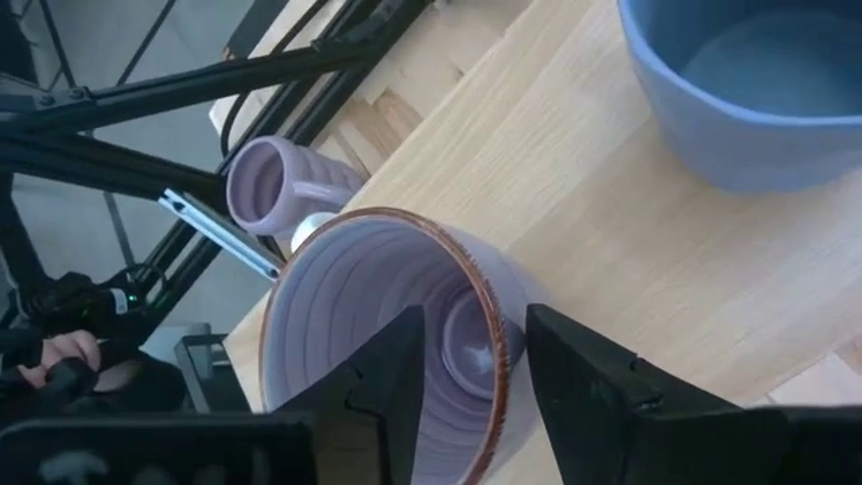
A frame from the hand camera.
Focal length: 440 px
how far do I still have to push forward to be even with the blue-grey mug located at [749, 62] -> Close to 0.091 m.
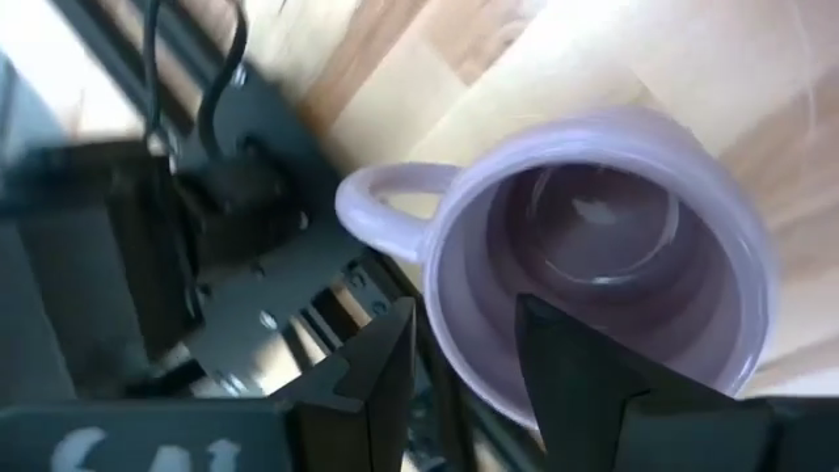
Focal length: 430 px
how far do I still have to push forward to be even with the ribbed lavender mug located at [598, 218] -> Close to 0.075 m.
